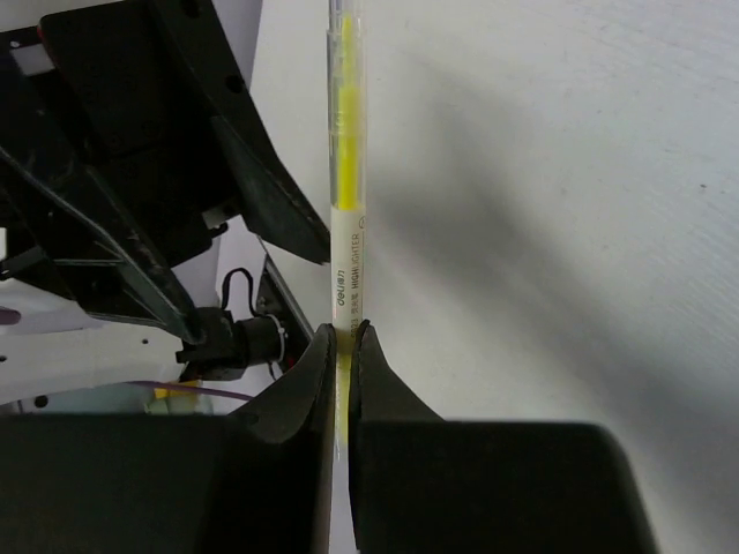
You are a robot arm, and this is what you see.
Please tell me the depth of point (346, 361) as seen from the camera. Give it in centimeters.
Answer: 10.8 centimeters
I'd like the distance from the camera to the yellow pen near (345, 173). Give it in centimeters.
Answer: 11.8 centimeters
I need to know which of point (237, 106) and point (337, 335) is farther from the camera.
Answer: point (237, 106)
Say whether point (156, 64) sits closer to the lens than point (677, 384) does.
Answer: yes
